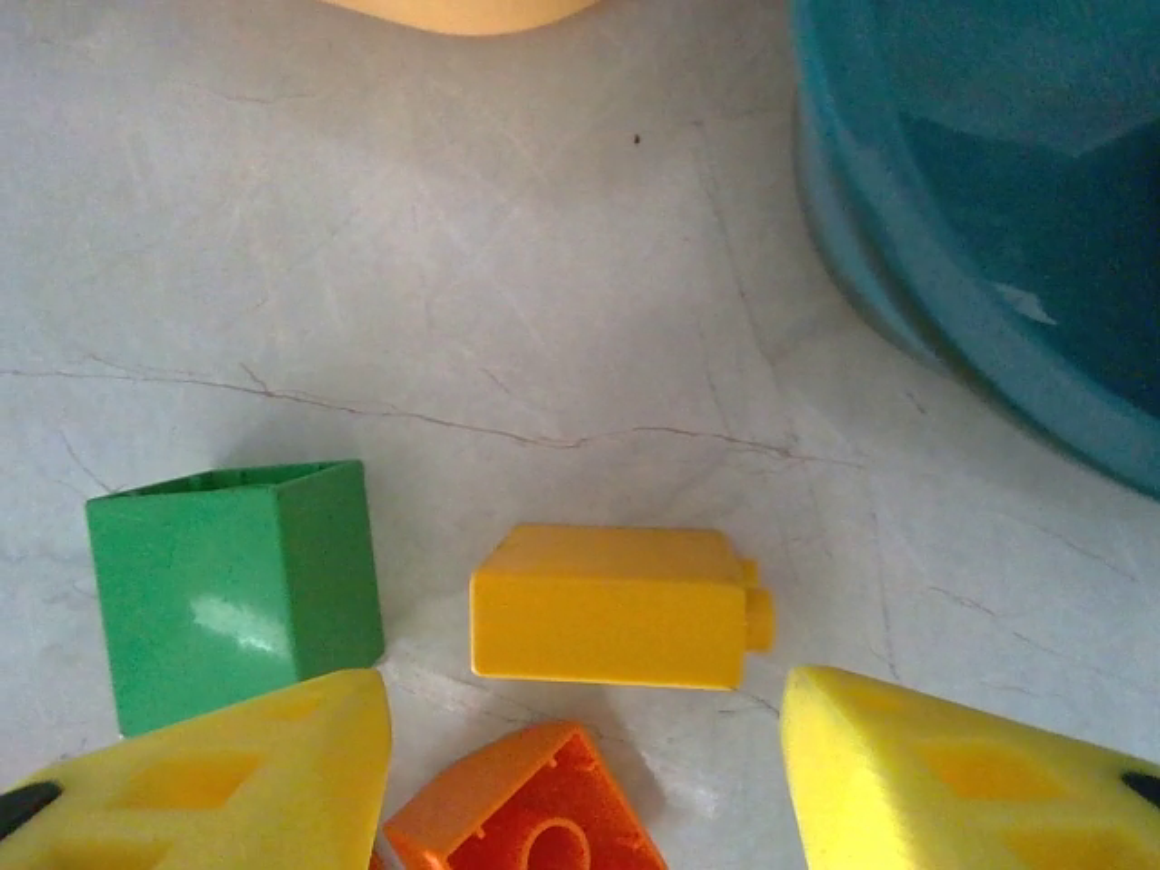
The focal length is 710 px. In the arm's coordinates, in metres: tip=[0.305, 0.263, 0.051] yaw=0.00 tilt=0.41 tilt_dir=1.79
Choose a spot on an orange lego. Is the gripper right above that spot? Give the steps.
Orange lego: pixel (533, 802)
Where the gripper would land: (586, 687)
Offset right in the picture ≈ -0.011 m
Offset up in the picture ≈ -0.027 m
Picture right, in the arm's axes = (cos(yaw), sin(yaw)) = (cos(0.00), sin(0.00)) = (1.000, 0.000)
Picture up, in the arm's axes = (-sin(yaw), cos(yaw)) = (0.000, 1.000)
Move = offset right × picture right + offset up × picture up = -0.011 × (1.000, 0.000) + (-0.027) × (0.000, 1.000) = (-0.011, -0.027) m
Goal = tip + move = (0.305, 0.263) + (-0.011, -0.027) = (0.294, 0.236) m
Distance to move = √((-0.011)² + (-0.027)²) = 0.029 m
Lined up (within 0.02 m)? 0.029 ≥ 0.02, so no
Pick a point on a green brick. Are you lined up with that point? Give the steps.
Green brick: pixel (240, 588)
Where the gripper would land: (586, 687)
Offset right in the picture ≈ -0.052 m
Offset up in the picture ≈ 0.013 m
Picture right, in the arm's axes = (cos(yaw), sin(yaw)) = (cos(0.00), sin(0.00)) = (1.000, 0.000)
Picture up, in the arm's axes = (-sin(yaw), cos(yaw)) = (0.000, 1.000)
Move = offset right × picture right + offset up × picture up = -0.052 × (1.000, 0.000) + 0.013 × (0.000, 1.000) = (-0.052, 0.013) m
Goal = tip + move = (0.305, 0.263) + (-0.052, 0.013) = (0.253, 0.276) m
Distance to move = √((-0.052)² + 0.013²) = 0.054 m
Lined up (within 0.02 m)? 0.054 ≥ 0.02, so no
